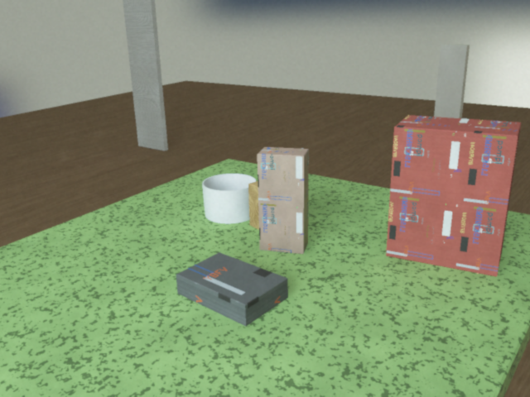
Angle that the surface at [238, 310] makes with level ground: 90 deg
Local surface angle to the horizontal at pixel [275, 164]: 90 deg
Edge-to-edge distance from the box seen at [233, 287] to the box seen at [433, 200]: 157 mm
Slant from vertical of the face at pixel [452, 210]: 0 deg
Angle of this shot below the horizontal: 21 deg
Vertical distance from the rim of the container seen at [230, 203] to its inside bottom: 48 mm
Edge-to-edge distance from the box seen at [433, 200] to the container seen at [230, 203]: 206 mm
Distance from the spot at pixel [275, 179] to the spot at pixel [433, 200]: 183 mm
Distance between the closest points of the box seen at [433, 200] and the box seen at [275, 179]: 99 mm
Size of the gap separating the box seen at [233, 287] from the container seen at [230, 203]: 142 mm
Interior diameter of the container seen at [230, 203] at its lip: 77 mm
